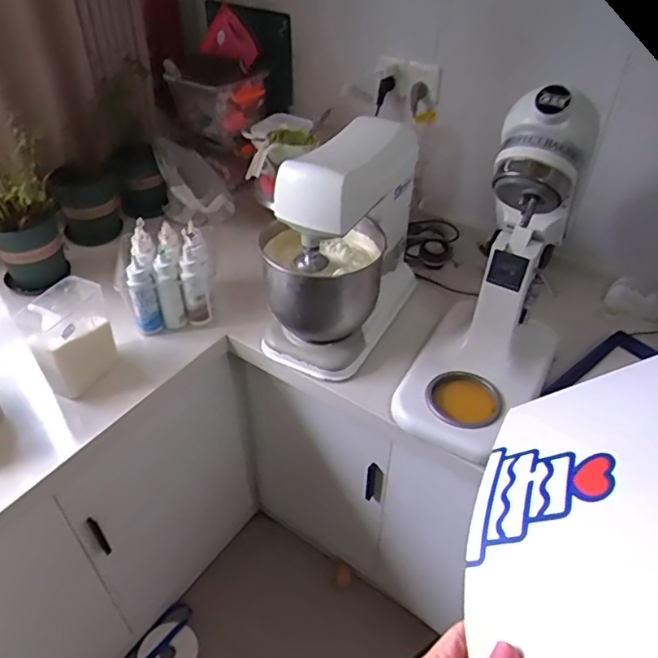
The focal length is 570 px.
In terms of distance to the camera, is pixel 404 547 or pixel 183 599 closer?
pixel 404 547

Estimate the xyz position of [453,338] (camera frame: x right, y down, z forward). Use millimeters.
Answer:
(235, 18, 1066)

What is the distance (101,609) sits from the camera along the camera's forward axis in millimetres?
1383

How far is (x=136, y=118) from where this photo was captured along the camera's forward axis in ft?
4.949

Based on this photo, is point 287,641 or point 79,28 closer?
point 79,28

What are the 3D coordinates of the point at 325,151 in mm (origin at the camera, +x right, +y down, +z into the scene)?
(-7, -342, 1090)

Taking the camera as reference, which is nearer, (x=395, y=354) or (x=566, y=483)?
(x=566, y=483)

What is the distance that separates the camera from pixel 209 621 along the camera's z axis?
4.894 ft

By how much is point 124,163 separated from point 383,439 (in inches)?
36.81

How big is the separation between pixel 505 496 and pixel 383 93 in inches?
44.21

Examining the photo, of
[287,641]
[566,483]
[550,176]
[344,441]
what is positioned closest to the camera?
[566,483]

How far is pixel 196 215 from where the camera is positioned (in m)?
1.490

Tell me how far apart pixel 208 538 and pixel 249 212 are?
89.7 cm

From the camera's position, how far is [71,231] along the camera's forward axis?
1.430 m

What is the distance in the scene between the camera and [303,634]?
150.4cm

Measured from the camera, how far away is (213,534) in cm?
153.4

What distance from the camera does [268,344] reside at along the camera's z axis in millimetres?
1133

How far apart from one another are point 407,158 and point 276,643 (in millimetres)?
1254

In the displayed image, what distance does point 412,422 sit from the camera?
0.982 metres

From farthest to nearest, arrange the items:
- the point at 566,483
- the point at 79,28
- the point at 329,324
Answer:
the point at 79,28, the point at 329,324, the point at 566,483

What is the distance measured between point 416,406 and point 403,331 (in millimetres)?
194

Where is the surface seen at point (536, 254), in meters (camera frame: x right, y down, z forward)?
(0.372, -0.133, 1.016)

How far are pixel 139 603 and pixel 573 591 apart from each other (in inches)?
48.54
